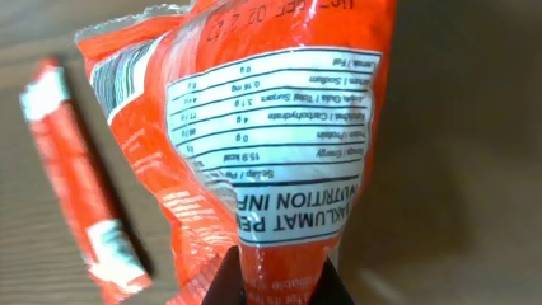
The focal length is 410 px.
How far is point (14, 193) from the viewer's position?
26.7 centimetres

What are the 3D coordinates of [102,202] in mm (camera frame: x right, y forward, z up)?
(-92, 226, -27)

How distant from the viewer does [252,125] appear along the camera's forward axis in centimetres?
7.0

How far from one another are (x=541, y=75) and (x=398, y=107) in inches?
2.16

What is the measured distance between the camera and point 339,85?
68mm

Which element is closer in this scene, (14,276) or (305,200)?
(305,200)

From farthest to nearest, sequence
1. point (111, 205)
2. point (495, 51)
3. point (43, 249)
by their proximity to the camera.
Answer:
1. point (43, 249)
2. point (111, 205)
3. point (495, 51)

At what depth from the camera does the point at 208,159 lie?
7.6cm

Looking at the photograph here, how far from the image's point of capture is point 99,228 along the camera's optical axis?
222 millimetres

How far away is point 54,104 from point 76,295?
0.114 m

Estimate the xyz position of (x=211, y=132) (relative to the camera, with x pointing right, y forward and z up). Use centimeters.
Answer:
(-1.1, 7.6, 0.4)

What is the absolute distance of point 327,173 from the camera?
6.9 centimetres

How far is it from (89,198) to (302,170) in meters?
0.194

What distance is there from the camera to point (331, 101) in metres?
0.068

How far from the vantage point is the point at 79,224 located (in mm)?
227

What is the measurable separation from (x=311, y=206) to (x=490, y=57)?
0.450 feet

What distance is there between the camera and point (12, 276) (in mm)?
262

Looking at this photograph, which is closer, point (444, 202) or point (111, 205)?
point (444, 202)

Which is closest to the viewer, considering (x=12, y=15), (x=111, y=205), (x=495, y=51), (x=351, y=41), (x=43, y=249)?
(x=351, y=41)

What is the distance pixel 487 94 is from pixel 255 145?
0.135 metres

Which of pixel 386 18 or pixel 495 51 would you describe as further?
pixel 495 51

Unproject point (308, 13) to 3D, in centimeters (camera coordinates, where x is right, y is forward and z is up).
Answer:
(0.6, 6.6, 2.3)

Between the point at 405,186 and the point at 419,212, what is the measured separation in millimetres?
12
